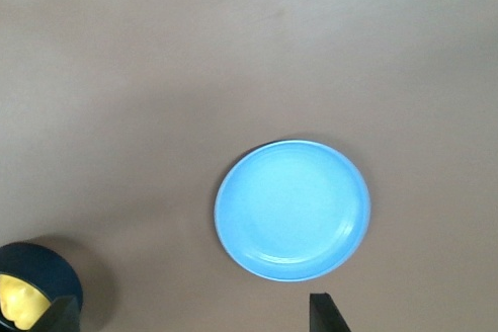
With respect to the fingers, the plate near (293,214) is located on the right.
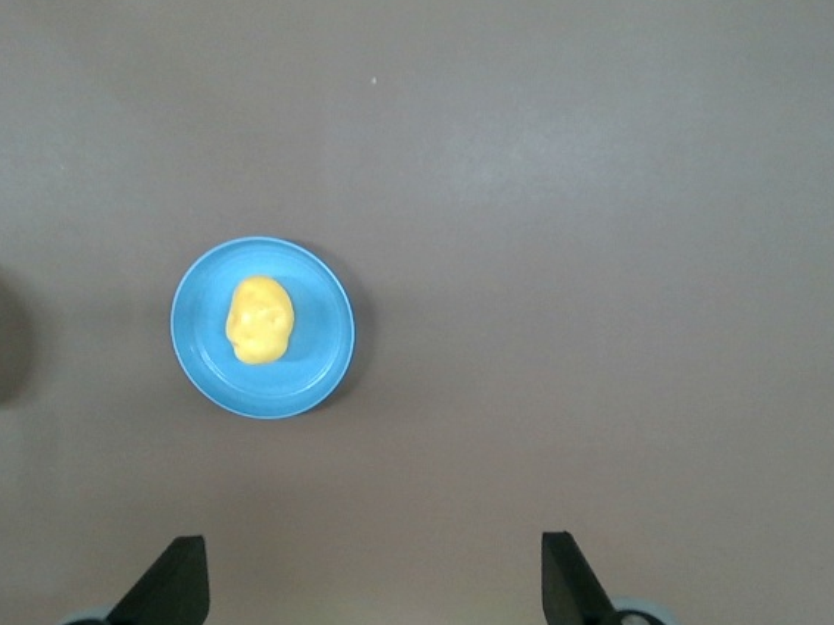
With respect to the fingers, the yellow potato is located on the left.
